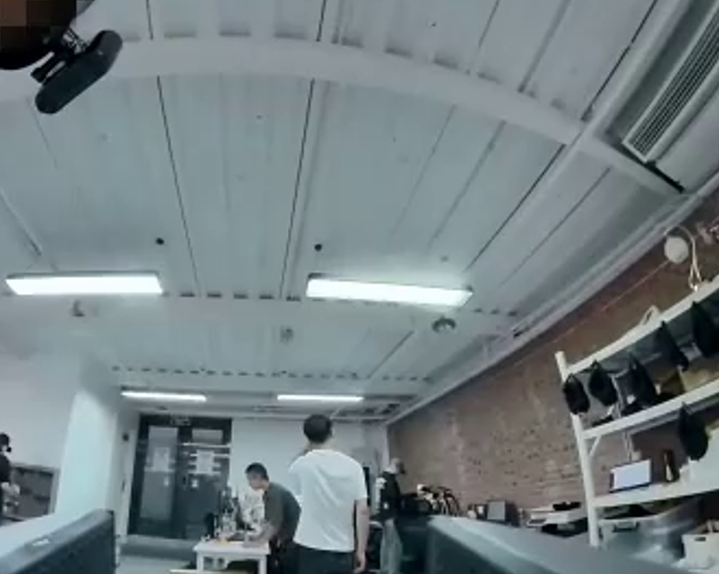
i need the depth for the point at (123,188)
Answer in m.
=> 1.74
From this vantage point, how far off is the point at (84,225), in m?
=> 1.86
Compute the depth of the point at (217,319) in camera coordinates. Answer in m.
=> 2.76
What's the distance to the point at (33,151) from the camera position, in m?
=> 1.33
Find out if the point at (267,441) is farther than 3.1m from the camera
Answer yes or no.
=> yes
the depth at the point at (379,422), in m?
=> 5.92
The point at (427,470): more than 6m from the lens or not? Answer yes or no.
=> no
